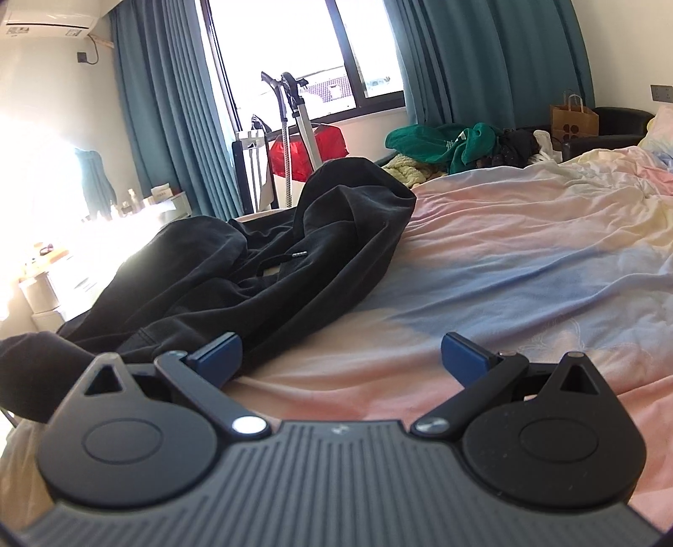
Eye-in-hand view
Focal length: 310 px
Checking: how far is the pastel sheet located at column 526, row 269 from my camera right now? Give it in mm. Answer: Somewhere near 350 millimeters.
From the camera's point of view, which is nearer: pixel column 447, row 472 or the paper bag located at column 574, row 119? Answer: That would be pixel column 447, row 472.
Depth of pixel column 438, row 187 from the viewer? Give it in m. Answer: Roughly 0.67 meters.
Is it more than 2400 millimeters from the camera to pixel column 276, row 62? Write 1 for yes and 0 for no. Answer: 0
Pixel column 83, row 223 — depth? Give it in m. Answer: I'd say 1.37 meters.
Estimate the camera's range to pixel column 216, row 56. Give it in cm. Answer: It's 173 centimeters away.
